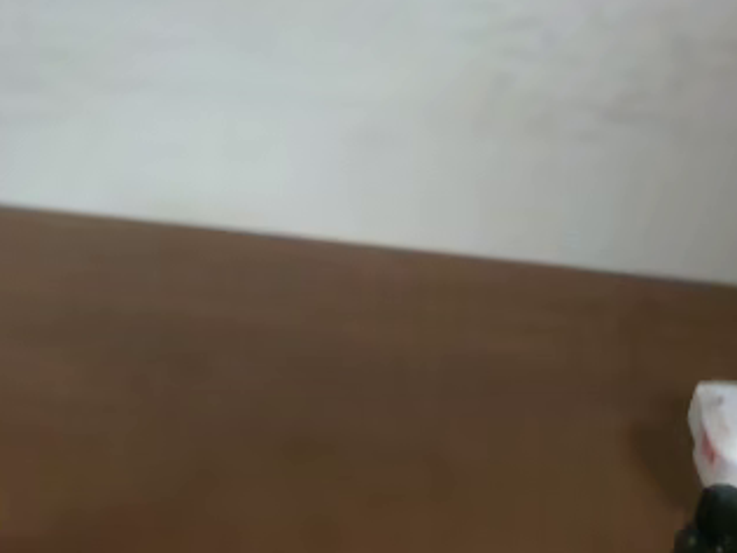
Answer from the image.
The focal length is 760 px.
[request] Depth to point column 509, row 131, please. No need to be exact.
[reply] 60 cm
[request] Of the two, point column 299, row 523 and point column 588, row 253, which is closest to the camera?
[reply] point column 299, row 523
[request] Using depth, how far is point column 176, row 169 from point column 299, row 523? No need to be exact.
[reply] 38 cm
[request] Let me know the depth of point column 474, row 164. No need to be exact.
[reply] 62 cm
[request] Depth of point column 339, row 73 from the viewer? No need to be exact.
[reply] 60 cm
